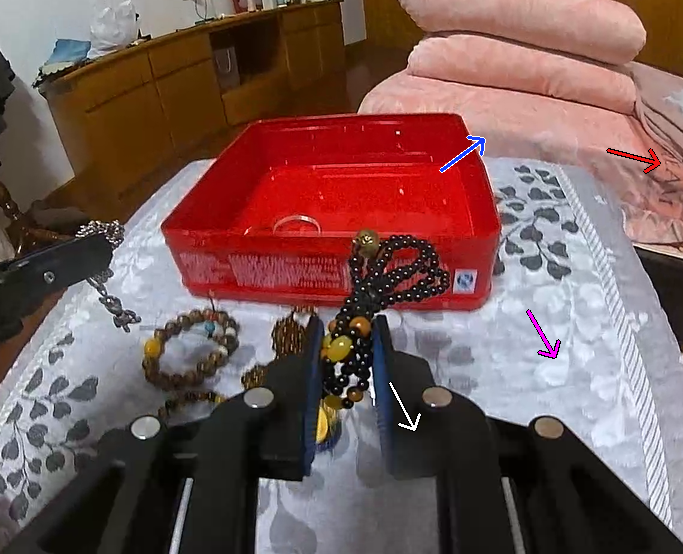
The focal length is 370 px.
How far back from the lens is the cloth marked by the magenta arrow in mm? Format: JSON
{"estimate_mm": 216}

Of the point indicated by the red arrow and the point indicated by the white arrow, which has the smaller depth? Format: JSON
{"estimate": "point indicated by the white arrow"}

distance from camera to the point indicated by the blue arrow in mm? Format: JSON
{"estimate_mm": 682}

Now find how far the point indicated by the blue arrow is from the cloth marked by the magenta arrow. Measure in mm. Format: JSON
{"estimate_mm": 594}

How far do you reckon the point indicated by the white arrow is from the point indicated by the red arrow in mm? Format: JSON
{"estimate_mm": 812}

